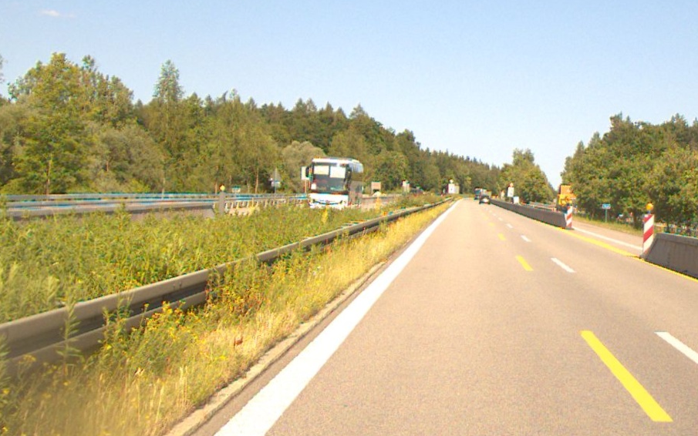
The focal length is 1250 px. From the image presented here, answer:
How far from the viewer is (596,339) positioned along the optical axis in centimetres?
1378

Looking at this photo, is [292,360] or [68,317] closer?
[68,317]

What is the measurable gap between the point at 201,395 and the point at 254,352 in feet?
7.44

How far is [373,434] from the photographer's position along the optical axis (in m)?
8.21

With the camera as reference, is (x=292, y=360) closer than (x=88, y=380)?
No

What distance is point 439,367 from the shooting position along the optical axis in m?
11.4

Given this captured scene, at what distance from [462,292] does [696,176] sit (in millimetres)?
43240

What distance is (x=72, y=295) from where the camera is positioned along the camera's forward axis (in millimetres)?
8649

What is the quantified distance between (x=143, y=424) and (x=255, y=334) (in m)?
4.14

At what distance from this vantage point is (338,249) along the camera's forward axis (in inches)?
877

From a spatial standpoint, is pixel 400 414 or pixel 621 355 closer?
pixel 400 414

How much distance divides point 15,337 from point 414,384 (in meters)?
4.23

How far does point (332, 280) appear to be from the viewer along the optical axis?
58.2ft

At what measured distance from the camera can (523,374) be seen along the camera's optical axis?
11020 mm

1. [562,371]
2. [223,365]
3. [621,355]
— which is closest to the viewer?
[223,365]

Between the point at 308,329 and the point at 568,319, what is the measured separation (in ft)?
12.7

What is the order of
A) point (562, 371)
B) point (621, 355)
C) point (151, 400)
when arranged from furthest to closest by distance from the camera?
1. point (621, 355)
2. point (562, 371)
3. point (151, 400)

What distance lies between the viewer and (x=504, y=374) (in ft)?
35.9

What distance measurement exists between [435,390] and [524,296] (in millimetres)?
9656

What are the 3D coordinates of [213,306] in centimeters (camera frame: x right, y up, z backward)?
(-125, -79, -1190)

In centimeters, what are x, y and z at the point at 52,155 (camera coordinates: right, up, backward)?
(-1559, 320, -6847)

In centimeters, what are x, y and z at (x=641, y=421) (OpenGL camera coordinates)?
(207, -138, -869)

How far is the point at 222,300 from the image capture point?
1260cm
